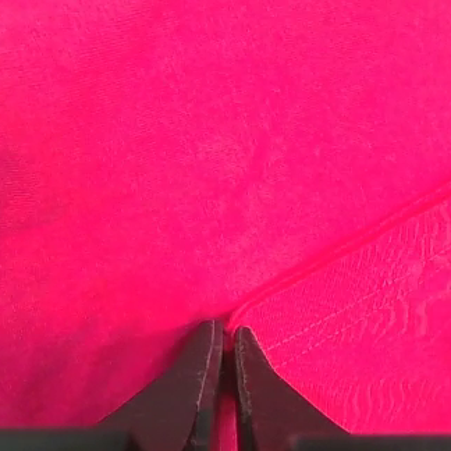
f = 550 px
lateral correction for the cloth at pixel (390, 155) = right: 4.8 cm
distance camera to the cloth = 16.0 cm
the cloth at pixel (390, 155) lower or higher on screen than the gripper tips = higher
